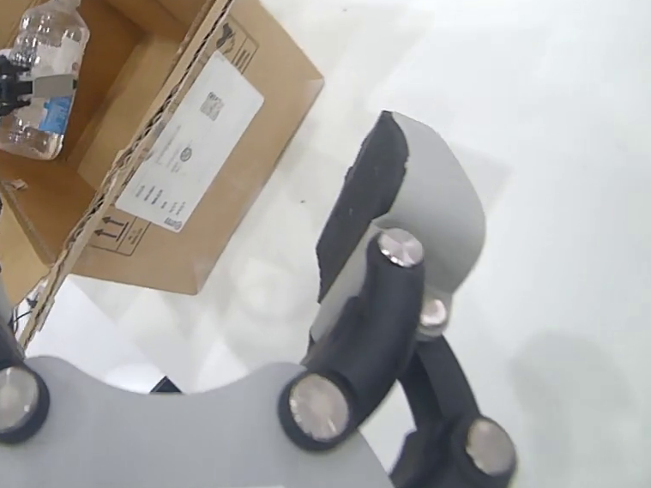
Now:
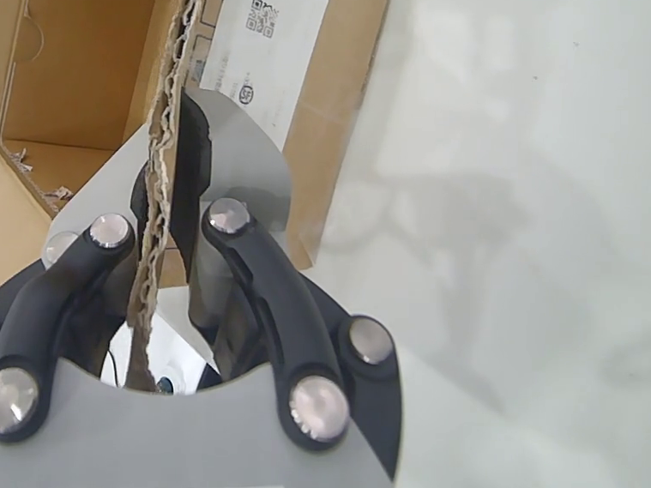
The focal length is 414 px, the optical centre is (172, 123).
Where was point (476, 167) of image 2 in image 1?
[536, 232]
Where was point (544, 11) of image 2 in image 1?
[599, 114]
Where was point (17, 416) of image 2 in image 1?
on the gripper
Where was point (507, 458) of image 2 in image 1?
out of view
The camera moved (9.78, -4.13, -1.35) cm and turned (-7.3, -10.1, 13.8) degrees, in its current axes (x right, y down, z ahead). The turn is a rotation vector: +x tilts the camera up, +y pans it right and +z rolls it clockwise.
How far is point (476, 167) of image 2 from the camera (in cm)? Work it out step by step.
In image 1: (536, 232)
Lens distortion: too large to triangulate
Depth by eye ≈ 19.5 cm
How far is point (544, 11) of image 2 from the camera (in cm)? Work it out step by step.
In image 1: (599, 114)
Lens distortion: too large to triangulate
Depth by eye ≈ 18.2 cm
